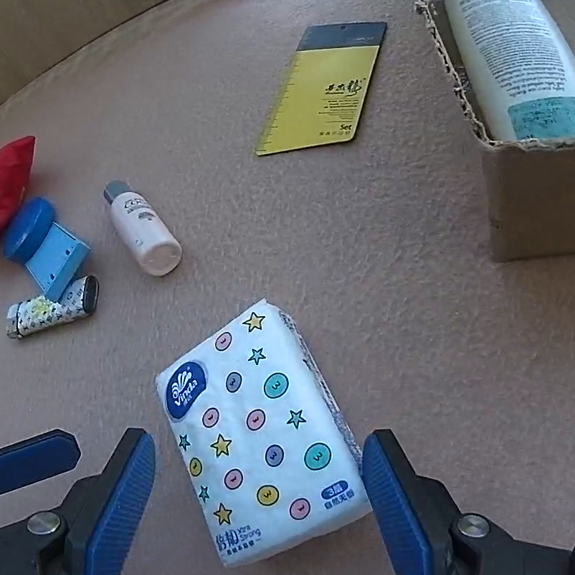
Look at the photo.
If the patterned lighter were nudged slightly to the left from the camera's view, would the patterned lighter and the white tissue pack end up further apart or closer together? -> further apart
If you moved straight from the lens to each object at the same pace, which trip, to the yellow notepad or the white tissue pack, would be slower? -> the yellow notepad
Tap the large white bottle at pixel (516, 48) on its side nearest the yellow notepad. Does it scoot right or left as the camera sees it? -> right
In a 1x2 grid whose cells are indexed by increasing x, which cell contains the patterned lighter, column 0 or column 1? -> column 0
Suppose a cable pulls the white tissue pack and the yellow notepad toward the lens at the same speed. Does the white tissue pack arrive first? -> yes
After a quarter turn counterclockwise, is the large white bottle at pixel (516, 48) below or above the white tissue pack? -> above
